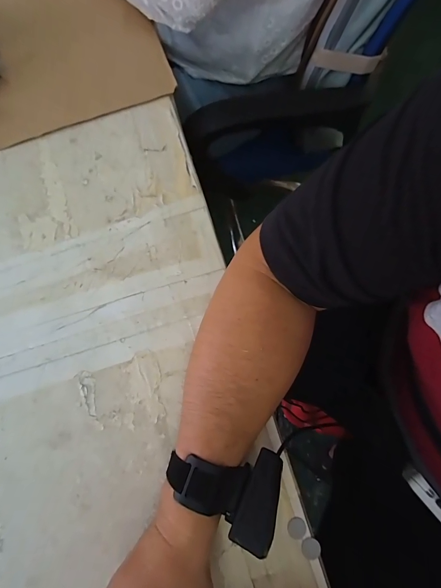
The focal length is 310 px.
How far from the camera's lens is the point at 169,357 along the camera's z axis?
32.7 cm

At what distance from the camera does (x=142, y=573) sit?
22.2cm

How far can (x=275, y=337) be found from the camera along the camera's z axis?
25.4 centimetres

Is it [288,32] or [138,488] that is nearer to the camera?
[138,488]

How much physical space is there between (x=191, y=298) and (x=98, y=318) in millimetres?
105

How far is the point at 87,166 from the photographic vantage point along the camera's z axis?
1.249ft

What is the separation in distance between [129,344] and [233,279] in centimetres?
14.6

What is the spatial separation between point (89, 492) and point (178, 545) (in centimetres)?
12.1

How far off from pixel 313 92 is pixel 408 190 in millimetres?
396

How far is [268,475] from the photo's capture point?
26.7cm

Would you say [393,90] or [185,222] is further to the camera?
[393,90]

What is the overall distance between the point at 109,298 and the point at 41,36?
37.8 cm

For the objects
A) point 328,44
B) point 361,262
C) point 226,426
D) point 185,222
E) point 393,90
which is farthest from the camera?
point 393,90

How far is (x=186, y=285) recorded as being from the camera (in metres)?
0.344

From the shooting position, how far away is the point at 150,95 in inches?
15.73

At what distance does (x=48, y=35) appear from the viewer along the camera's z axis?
0.409 m

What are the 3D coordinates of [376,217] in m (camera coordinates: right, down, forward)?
(0.099, -0.049, 0.194)

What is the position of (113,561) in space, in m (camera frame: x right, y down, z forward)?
(-0.099, 0.249, 0.284)

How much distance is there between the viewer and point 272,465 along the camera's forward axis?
0.270m

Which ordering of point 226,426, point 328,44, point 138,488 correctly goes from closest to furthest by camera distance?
point 226,426
point 138,488
point 328,44

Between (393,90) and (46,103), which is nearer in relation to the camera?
(46,103)

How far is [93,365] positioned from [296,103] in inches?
18.67

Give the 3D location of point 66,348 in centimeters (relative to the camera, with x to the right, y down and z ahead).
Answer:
(-16.9, 5.9, 33.4)
